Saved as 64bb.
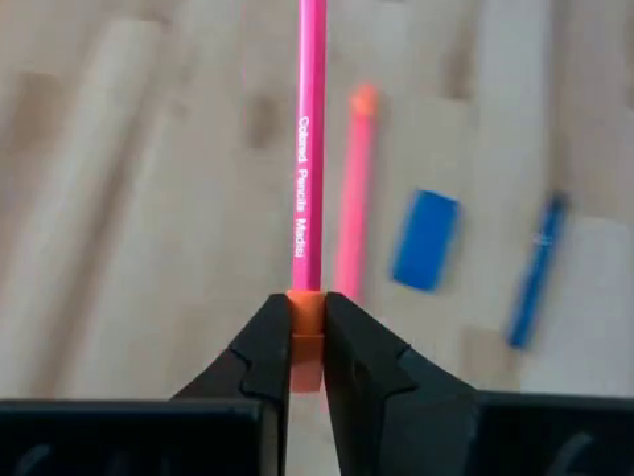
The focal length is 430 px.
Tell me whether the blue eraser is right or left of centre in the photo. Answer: Right.
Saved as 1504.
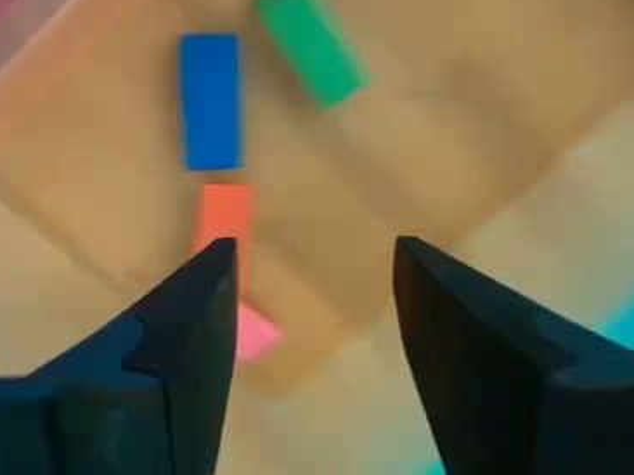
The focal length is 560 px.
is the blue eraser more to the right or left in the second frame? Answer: Left.
